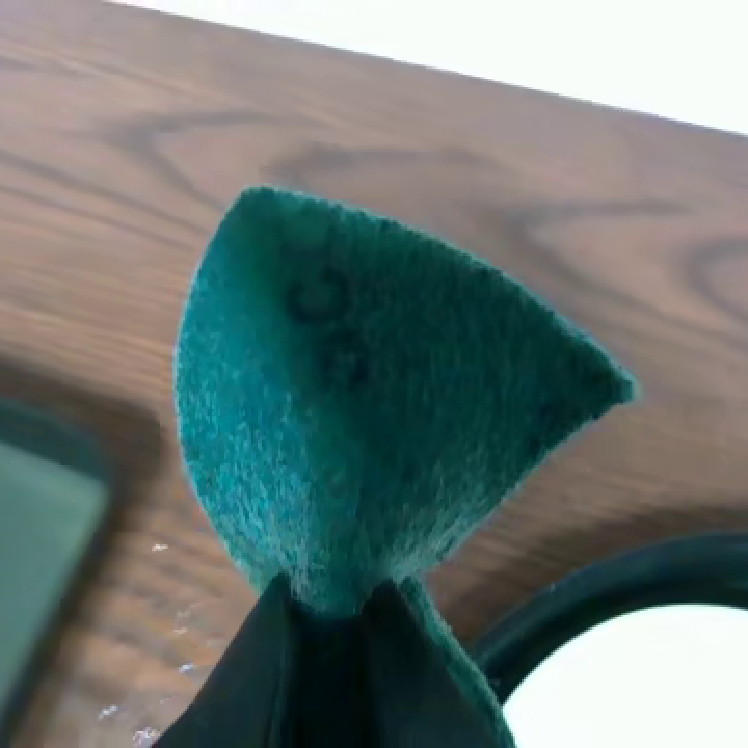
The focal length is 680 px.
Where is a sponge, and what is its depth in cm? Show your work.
Location: (383, 377)
Edge pixels: (312, 618), (446, 246)
Apparent size = √((446 - 312)² + (618 - 246)²) = 395 px
Real size ≈ 5.1 cm
Distance = focal length · real size / apparent size = 680 · 5.1 / 395 = 8.8 cm
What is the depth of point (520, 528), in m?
0.267
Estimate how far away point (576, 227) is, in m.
0.334
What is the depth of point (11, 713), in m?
0.229
